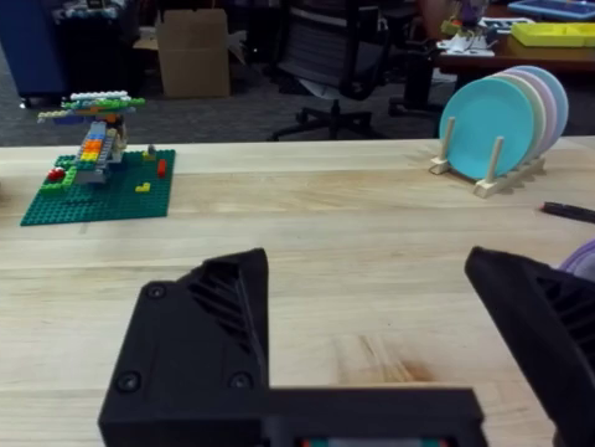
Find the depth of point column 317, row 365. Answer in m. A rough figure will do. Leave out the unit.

0.3

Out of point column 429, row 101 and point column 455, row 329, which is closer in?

point column 455, row 329

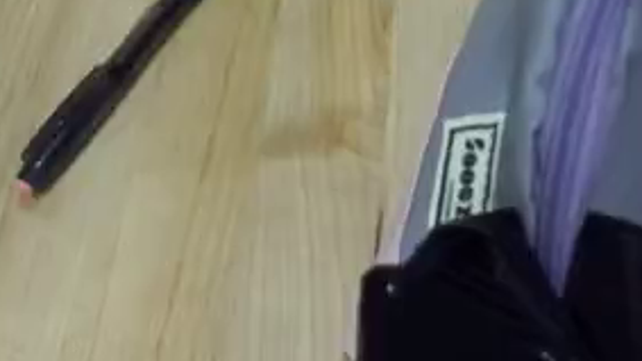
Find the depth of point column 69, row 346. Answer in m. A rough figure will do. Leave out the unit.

0.3

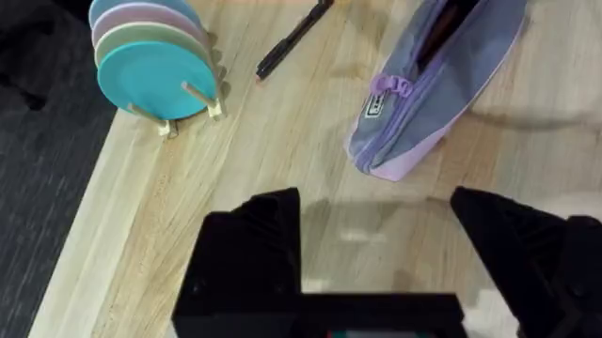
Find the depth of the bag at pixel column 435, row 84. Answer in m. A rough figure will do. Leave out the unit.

0.3

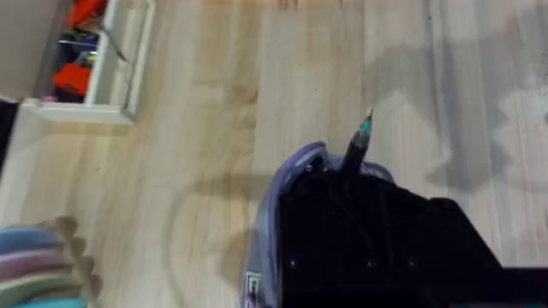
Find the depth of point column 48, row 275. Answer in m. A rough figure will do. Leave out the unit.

0.3

